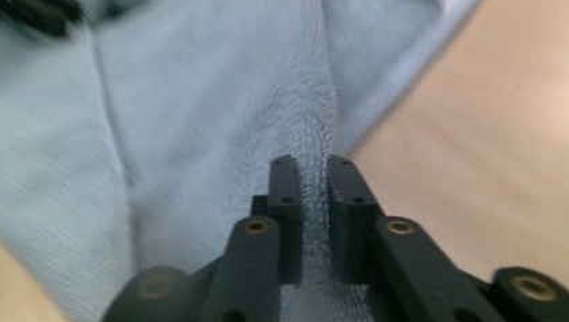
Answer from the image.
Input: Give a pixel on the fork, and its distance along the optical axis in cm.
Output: I can't find the fork in this picture.
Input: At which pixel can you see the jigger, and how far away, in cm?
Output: No jigger in view, so I can't say.
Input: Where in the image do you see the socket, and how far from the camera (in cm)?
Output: This image doesn't seem to have a socket in it.
